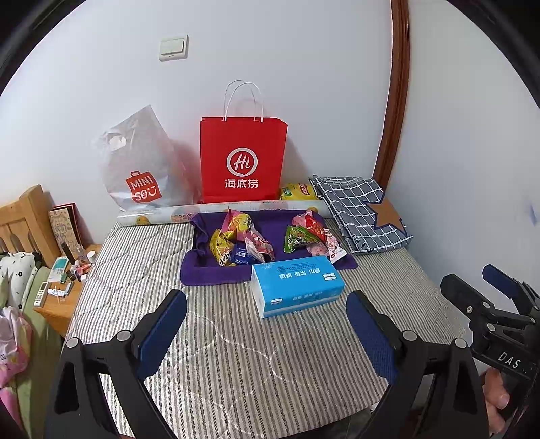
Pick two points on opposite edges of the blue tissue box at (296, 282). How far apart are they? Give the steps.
Physical size: about 9.2 cm
Edges: (291, 260), (302, 308)
Size in the image = sqrt((302 - 291)^2 + (308 - 260)^2) = 49 px
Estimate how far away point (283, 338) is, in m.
0.317
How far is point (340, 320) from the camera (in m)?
0.348
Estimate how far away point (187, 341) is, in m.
0.292
